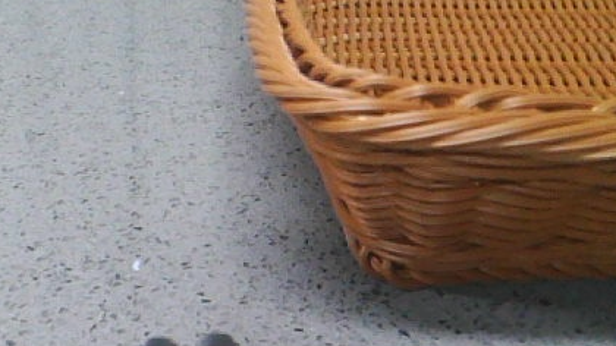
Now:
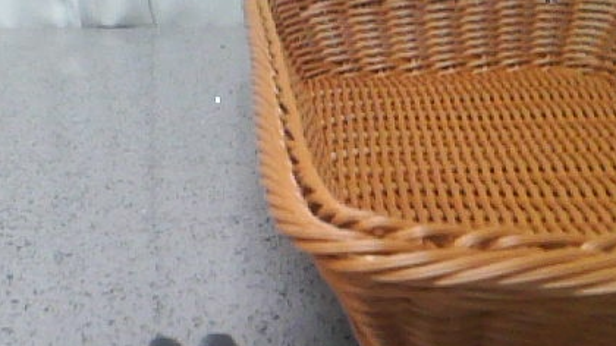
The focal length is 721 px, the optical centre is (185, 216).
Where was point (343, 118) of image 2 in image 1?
[335, 3]
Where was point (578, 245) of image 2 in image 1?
[588, 108]
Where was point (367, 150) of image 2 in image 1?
[358, 36]
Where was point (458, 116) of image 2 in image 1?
[454, 4]
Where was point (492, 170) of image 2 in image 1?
[487, 58]
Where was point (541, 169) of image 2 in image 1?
[538, 58]
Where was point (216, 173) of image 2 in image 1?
[198, 58]
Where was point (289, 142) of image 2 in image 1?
[279, 6]
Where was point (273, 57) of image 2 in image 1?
out of view
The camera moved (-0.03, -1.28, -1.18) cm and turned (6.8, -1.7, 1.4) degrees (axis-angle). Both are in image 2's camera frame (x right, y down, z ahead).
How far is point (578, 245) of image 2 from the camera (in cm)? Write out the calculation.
In image 1: (588, 108)
Lens distortion: small
Corrected for the turn = (588, 108) rotated by (-6.8, 1.7, -1.4) degrees = (610, 183)
Shift in y = 183 − 245 = -62 px
Pixels from centre = 183 − 216 = -33 px
Depth = (focal length × move down − pixels from centre × move ahead) / shift = (721 × (-1.28) − (-33) × (-1.18)) / (-62) = (-922.88 − 38.94) / (-62) = -961.82 / (-62) = 15.5 cm
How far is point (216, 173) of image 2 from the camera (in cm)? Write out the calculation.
In image 1: (198, 58)
Lens distortion: small
Corrected for the turn = (198, 58) rotated by (-6.8, 1.7, -1.4) degrees = (216, 145)
Shift in y = 145 − 173 = -28 px
Pixels from centre = 145 − 216 = -71 px
Depth = (focal length × move down − pixels from centre × move ahead) / shift = (721 × (-1.28) − (-71) × (-1.18)) / (-28) = (-922.88 − 83.78) / (-28) = -1006.66 / (-28) = 36.0 cm
